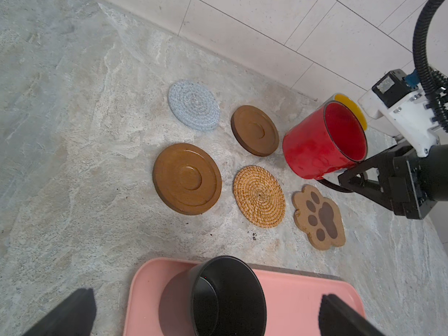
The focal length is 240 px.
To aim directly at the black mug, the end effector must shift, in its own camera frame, down.
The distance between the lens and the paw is 47 centimetres.
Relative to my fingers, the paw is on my right.
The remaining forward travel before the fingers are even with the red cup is 24 centimetres.
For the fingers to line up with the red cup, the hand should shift 16 centimetres to the right.
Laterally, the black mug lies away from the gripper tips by 1 centimetre to the right.
